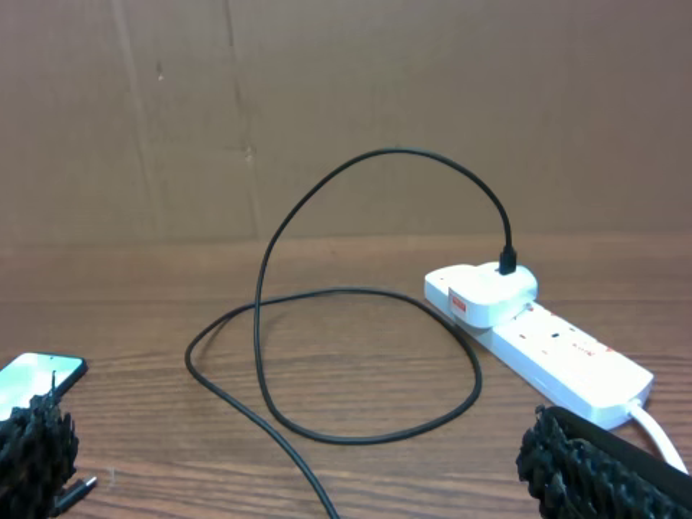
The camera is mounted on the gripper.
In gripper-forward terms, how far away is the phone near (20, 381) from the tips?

0.247 meters

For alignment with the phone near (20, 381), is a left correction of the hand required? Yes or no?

Yes

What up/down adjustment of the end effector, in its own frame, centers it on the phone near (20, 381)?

0.193 meters down

